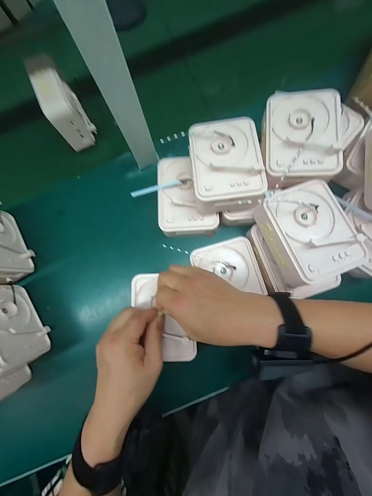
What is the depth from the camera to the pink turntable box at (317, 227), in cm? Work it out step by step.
Opposite edges: (288, 187), (331, 277)
Real span across the line of sight ~ 13.8 cm
Apparent span = sqrt((331 - 288)**2 + (277 - 187)**2) = 100 px
Focal length ~ 200 px
Depth = focal length * real span / apparent span = 200 * 13.8 / 100 = 27.6 cm
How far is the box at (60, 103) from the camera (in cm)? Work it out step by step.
Opposite edges: (28, 57), (88, 148)
Real span across the line of sight ~ 19.9 cm
Apparent span = sqrt((88 - 28)**2 + (148 - 57)**2) = 109 px
Depth = focal length * real span / apparent span = 200 * 19.9 / 109 = 36.5 cm
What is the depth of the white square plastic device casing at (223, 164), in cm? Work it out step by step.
Opposite edges: (221, 119), (235, 210)
Real span across the line of sight ~ 13.6 cm
Apparent span = sqrt((235 - 221)**2 + (210 - 119)**2) = 92 px
Depth = focal length * real span / apparent span = 200 * 13.6 / 92 = 29.6 cm
